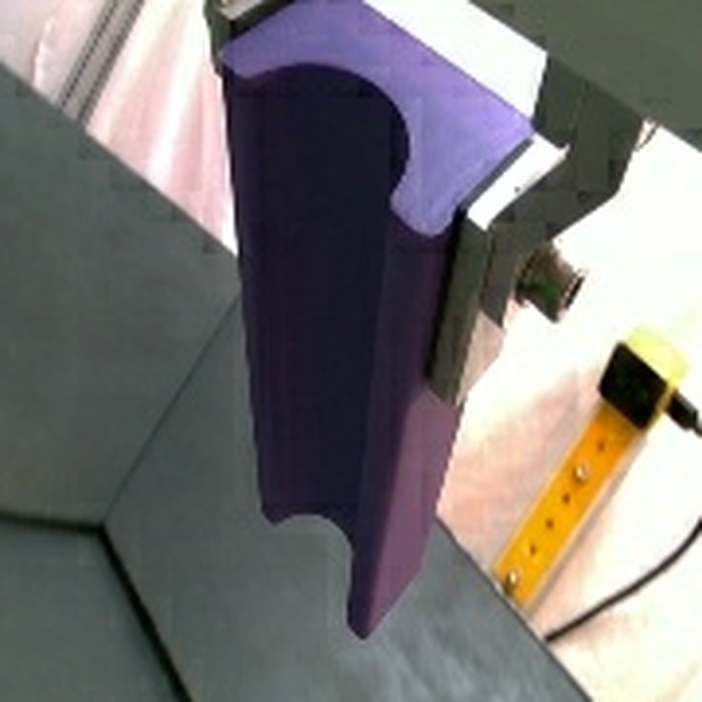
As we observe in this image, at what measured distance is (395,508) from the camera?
181mm

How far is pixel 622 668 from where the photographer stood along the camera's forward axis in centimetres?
47.0

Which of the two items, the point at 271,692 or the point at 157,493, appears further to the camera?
the point at 157,493

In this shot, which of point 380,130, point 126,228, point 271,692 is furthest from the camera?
point 126,228

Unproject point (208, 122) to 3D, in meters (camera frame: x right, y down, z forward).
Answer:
(-0.190, -0.227, 0.812)

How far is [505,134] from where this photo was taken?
0.129 m

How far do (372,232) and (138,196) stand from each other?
35.2 cm

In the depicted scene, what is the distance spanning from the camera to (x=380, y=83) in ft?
0.455

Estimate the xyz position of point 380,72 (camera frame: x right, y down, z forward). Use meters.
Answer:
(0.006, -0.047, 0.141)

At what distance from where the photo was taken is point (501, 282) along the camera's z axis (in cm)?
12.2

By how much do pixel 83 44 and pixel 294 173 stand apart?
0.835 metres

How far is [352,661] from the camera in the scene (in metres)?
0.379

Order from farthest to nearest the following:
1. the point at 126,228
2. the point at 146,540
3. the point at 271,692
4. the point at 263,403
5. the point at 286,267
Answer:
the point at 126,228 > the point at 146,540 > the point at 271,692 > the point at 263,403 > the point at 286,267

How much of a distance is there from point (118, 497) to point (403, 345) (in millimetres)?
346

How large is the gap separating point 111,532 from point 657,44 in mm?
408

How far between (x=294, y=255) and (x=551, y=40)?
0.351 feet

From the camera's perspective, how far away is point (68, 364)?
0.395 m

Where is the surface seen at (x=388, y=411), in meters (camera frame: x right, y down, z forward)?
(0.009, 0.011, 0.151)

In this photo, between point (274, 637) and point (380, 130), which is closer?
point (380, 130)

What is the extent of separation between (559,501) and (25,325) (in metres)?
0.391

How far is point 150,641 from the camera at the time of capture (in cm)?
37.6

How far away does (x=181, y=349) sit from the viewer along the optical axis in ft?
1.625

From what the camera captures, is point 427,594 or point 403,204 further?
point 427,594
